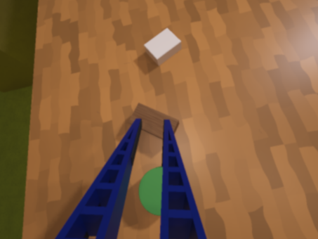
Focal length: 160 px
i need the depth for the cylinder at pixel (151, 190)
16.0cm.
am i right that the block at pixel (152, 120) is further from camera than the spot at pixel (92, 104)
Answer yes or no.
No.
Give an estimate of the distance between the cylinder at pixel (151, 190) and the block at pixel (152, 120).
6.7cm.
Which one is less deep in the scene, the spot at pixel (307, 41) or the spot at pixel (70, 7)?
The spot at pixel (307, 41).
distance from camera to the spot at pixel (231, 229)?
16.3cm.
